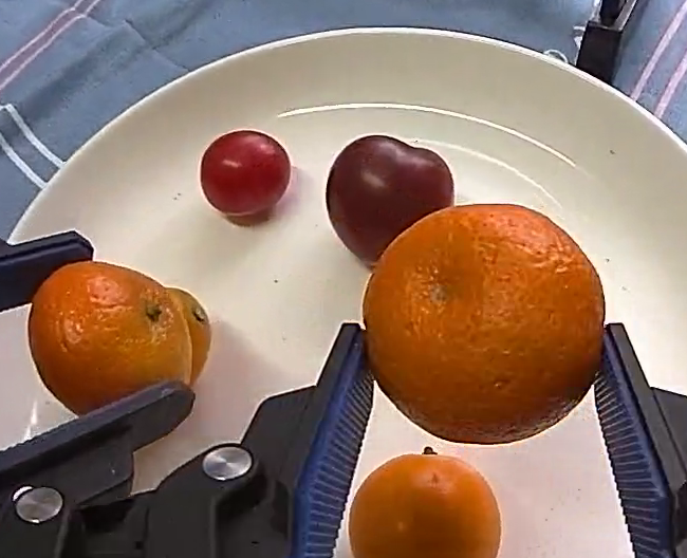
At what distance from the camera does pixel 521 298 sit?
102 mm

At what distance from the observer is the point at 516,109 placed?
0.229 metres

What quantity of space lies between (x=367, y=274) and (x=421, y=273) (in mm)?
111

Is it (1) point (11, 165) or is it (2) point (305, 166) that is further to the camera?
(1) point (11, 165)

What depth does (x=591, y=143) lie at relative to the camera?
213mm

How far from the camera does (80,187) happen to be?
0.772 ft

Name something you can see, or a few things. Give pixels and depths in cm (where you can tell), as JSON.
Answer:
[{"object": "small red fruit", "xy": [244, 173], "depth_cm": 22.2}, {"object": "smaller orange", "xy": [197, 330]}, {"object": "bigger orange", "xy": [484, 319], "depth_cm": 10.2}, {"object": "dark plum", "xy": [389, 198], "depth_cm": 19.6}]

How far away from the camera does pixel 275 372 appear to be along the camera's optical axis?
209 millimetres

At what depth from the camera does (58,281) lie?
0.481ft

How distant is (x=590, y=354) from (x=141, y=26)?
30.3 centimetres

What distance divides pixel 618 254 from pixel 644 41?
0.135 metres

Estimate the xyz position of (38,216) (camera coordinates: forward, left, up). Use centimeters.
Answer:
(22.5, 11.6, 1.9)

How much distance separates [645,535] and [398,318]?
2.11 inches

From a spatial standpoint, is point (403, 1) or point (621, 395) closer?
point (621, 395)

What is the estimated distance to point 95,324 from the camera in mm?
141

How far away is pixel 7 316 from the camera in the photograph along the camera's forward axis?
0.209m

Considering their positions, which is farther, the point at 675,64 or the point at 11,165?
the point at 11,165

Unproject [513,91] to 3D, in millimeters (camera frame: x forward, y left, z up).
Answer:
(229, -62, 70)
